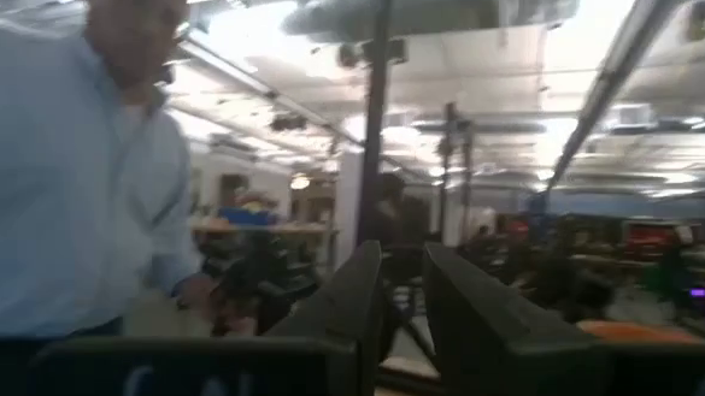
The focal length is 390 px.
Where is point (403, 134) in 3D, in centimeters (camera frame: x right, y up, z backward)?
(58.7, 73.5, -452.8)

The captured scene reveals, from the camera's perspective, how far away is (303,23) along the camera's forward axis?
2971 mm

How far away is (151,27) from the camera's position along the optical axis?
2.102 feet

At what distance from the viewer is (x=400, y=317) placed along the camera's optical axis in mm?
785

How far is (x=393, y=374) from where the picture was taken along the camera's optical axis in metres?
0.817

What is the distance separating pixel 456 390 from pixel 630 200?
5203 millimetres

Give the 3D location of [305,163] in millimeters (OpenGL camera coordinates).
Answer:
(-606, 451, -5127)

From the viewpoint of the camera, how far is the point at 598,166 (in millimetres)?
4400

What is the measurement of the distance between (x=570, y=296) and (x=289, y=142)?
4651 millimetres

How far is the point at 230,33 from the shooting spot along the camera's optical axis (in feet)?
10.533

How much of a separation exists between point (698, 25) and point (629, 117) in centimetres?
133.2

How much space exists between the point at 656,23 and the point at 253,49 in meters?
2.808

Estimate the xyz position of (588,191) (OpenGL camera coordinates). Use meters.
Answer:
(2.694, 0.068, -4.358)

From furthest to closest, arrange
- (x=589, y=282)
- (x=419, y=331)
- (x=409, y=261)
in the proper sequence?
(x=409, y=261), (x=419, y=331), (x=589, y=282)

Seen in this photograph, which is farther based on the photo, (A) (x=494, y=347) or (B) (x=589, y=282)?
(B) (x=589, y=282)

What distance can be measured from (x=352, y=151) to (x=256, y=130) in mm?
1227

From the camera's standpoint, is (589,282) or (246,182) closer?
(589,282)

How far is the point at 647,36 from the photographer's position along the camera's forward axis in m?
2.022

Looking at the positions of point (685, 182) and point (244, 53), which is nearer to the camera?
point (244, 53)

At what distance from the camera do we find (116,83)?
2.199 ft

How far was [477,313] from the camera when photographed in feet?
0.229

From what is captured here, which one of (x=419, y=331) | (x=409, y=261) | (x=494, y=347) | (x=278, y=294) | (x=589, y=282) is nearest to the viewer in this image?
(x=494, y=347)

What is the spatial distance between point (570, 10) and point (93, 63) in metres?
2.615
